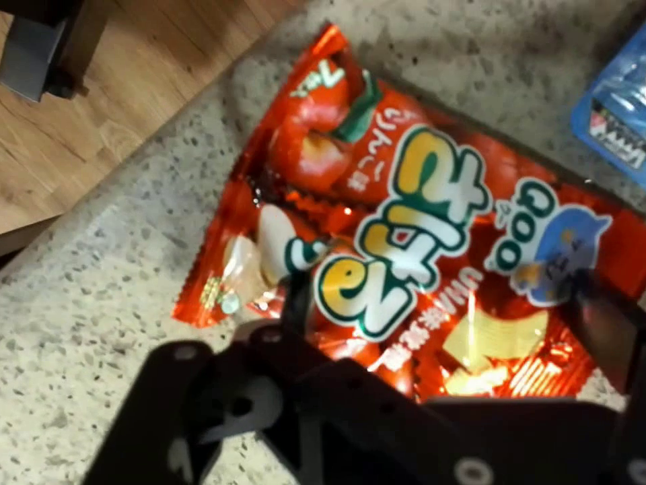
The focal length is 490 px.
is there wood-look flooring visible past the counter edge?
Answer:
Yes, wood-look flooring shows in the upper left.
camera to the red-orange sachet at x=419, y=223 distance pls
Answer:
approx. 151mm
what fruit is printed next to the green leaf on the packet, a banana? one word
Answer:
Apple
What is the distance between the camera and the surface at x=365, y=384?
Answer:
approx. 91mm
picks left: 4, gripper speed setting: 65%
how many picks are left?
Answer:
There are 4 picks left.
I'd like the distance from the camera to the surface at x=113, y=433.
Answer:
approx. 88mm
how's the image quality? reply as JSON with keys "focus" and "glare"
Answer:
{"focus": "slightly soft", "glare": "bright reflections on the shiny wrapper"}
